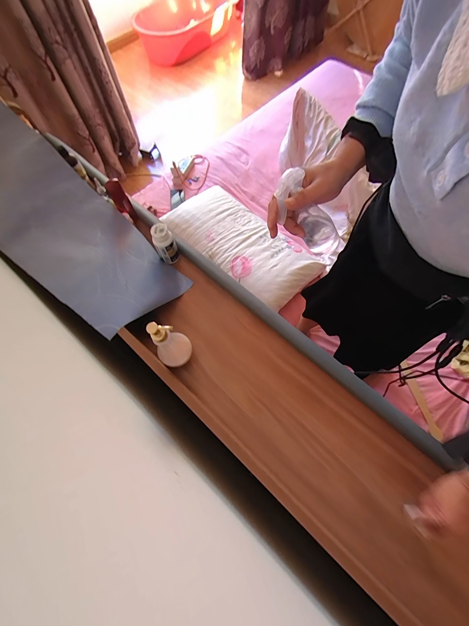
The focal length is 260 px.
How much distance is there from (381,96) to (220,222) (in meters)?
0.90

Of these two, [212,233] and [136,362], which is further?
[212,233]

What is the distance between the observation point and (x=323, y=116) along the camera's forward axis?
3.881ft

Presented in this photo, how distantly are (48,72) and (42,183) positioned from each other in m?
1.03

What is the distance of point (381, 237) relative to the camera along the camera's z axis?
17.86 inches

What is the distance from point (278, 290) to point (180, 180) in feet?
2.92

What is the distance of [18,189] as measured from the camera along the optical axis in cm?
60.8

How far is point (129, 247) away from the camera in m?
0.64

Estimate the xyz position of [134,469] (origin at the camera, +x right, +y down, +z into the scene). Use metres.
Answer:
(-0.249, 0.389, 0.639)

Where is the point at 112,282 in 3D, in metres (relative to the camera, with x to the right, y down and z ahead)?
(-0.270, -0.067, 0.570)

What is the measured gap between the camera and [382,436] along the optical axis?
549 millimetres

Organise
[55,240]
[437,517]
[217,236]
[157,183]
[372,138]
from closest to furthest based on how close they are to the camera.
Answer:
[372,138] → [437,517] → [55,240] → [217,236] → [157,183]

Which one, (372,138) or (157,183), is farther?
(157,183)

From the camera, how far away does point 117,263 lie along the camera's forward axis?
60.2cm

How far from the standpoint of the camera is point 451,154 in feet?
0.67

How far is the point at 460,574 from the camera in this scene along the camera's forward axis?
0.48m

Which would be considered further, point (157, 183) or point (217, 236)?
point (157, 183)

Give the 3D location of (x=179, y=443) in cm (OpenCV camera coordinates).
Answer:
(-11.4, 26.8, 52.9)

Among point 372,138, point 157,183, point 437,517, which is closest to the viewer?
point 372,138

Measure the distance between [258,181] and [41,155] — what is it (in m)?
1.07

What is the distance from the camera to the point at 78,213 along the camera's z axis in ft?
2.14

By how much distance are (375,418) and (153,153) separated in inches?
87.59

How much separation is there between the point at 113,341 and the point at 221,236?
30.54 inches
